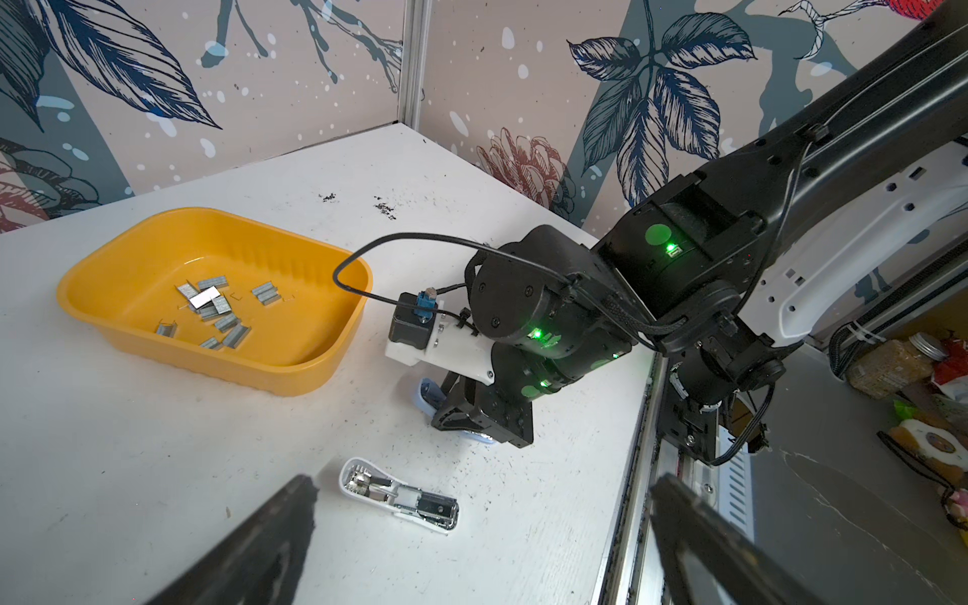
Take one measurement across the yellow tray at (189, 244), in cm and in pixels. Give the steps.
Actual size ≈ 17.4 cm
Edges: (190, 369), (234, 215)
Apparent size = √((234 − 190)² + (369 − 215)²) = 160 px
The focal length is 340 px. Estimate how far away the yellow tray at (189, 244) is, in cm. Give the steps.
Depth = focal length × actual size ÷ apparent size = 340 × 17.4 ÷ 160 = 37.0 cm
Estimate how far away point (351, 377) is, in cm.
37.4
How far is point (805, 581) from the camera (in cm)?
35.0
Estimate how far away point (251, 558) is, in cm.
6.9
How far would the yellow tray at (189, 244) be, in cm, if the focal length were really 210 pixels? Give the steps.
Depth = focal length × actual size ÷ apparent size = 210 × 17.4 ÷ 160 = 22.8 cm
